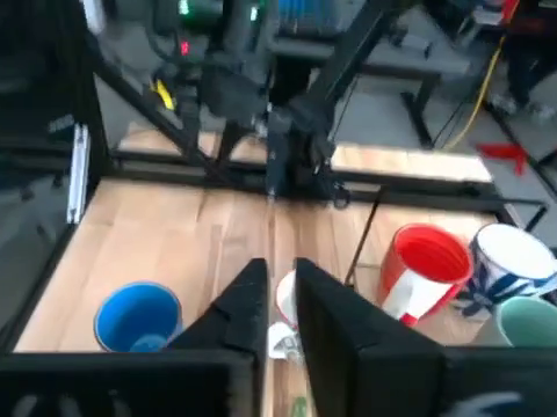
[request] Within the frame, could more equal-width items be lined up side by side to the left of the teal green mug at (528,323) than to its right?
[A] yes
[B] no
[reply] [A] yes
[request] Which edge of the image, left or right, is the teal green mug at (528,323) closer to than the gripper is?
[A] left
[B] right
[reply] [B] right
